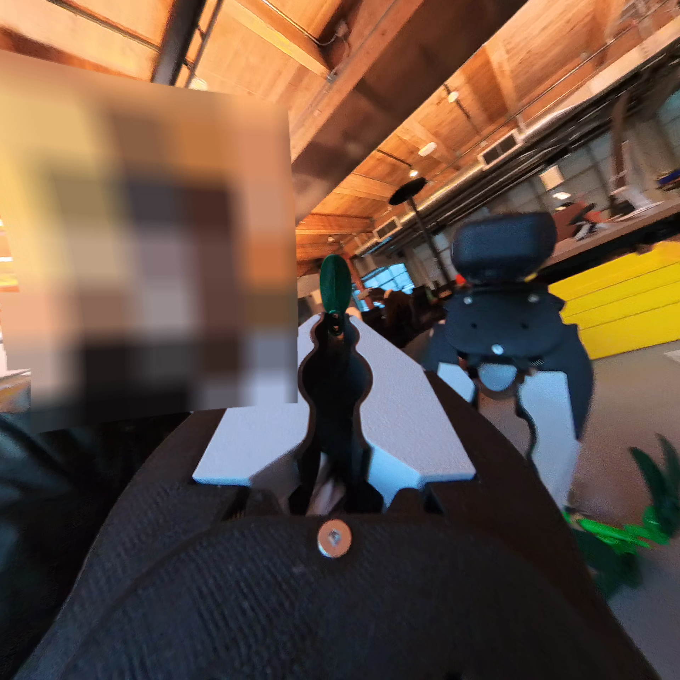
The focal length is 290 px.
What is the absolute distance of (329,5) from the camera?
2.44 meters

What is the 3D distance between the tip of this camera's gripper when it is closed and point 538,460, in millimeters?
146

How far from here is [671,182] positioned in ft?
13.42

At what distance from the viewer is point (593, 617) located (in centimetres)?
4.4

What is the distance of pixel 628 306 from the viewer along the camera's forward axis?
0.38m

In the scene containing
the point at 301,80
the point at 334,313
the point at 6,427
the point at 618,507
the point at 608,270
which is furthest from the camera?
the point at 301,80

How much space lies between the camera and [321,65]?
258.2 centimetres

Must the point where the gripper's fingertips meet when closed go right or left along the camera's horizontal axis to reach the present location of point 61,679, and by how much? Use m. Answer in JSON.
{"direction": "left", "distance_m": 0.035}

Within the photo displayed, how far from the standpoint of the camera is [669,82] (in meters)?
4.40

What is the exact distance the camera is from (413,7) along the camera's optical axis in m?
2.28

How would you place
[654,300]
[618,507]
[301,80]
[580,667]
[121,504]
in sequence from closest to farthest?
[580,667], [121,504], [618,507], [654,300], [301,80]

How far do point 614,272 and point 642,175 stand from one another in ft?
21.14

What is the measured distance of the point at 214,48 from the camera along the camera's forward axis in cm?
233.0

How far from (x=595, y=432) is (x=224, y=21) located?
336.9 centimetres

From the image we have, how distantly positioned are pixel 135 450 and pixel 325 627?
13.83 inches

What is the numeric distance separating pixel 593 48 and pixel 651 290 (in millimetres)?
7082

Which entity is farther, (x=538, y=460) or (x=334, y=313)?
(x=538, y=460)

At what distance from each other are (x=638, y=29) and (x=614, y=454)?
295.68 inches

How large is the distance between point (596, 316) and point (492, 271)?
15.03 inches

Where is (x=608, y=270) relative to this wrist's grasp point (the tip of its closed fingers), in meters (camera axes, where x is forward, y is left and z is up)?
(0.375, -0.498, 0.116)

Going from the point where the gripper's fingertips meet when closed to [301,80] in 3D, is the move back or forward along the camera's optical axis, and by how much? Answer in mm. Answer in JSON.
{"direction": "forward", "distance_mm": 2806}

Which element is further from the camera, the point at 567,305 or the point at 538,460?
the point at 567,305

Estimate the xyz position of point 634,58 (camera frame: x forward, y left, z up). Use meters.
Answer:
(4.254, -4.391, 4.196)

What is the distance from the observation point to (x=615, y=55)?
4.52 metres

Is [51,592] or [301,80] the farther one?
[301,80]

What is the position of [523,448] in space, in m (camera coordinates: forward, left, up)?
(0.312, -0.201, -0.119)

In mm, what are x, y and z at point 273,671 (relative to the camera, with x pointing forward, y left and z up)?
(37, 9, -43)
